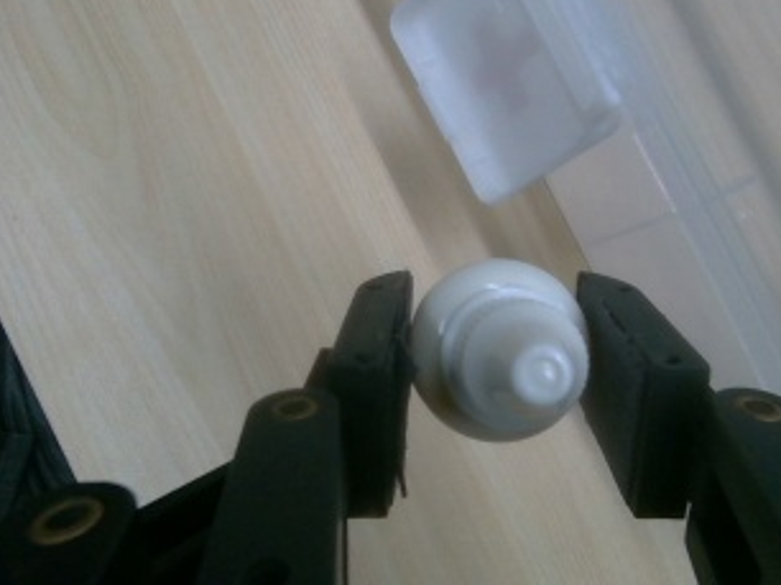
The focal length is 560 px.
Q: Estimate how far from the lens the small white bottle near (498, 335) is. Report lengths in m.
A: 0.08 m or so.
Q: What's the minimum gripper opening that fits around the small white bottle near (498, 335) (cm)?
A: I'd say 3 cm.
